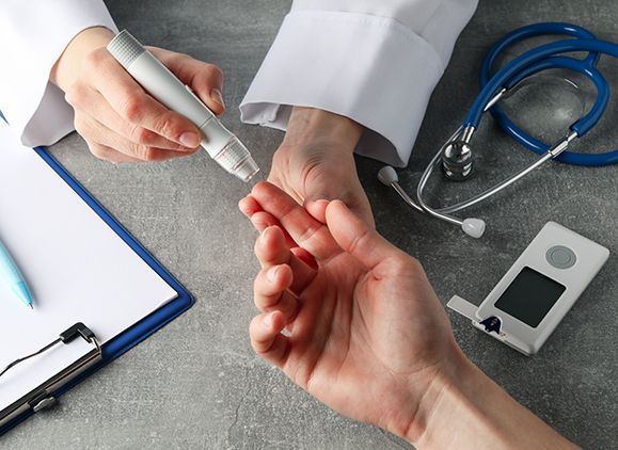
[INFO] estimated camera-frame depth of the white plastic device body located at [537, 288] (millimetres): 755
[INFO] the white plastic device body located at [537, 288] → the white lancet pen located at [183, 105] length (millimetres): 238
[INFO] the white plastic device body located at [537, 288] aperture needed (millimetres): 43
